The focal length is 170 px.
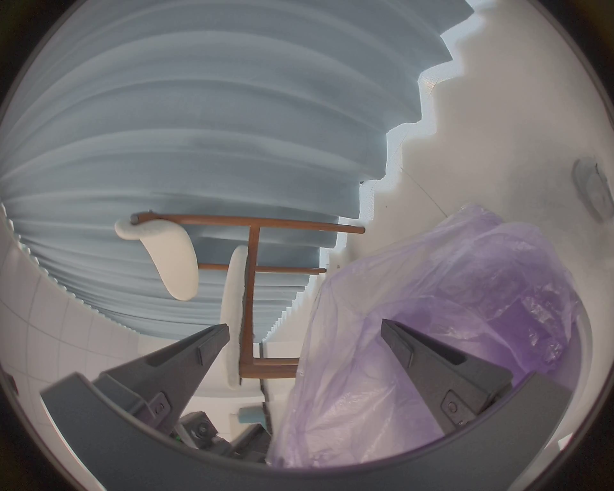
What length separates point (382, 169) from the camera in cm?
46.9

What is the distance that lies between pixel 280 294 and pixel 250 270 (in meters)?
0.674

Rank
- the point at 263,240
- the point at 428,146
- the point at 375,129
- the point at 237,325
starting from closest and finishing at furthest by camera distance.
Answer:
the point at 237,325
the point at 428,146
the point at 375,129
the point at 263,240

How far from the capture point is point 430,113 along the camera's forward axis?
0.326 m

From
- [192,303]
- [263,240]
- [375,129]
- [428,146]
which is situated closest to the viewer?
[428,146]

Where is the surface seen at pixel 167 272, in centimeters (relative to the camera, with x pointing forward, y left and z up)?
(51.0, 52.4, -9.7)

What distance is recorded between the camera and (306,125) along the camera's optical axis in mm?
363

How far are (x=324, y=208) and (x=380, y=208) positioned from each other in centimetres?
19.8

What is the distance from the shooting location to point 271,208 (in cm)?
55.6

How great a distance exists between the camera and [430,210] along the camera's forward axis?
361 millimetres

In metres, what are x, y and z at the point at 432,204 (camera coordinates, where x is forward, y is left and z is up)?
(0.356, -0.319, 0.108)

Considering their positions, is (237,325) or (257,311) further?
(257,311)

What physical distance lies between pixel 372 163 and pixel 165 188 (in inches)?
24.11

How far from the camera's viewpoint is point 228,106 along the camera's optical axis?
292 millimetres

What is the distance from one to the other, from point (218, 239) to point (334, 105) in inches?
25.58

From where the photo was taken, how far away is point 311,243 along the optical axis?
0.724 metres

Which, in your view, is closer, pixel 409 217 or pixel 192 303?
pixel 409 217

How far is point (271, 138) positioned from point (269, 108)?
0.271 ft

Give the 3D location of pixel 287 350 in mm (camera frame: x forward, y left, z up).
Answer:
(1433, 188, -999)

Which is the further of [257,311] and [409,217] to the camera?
[257,311]

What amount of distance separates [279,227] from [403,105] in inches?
19.28

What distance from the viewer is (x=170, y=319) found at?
4.894 feet

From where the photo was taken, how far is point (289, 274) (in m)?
0.909
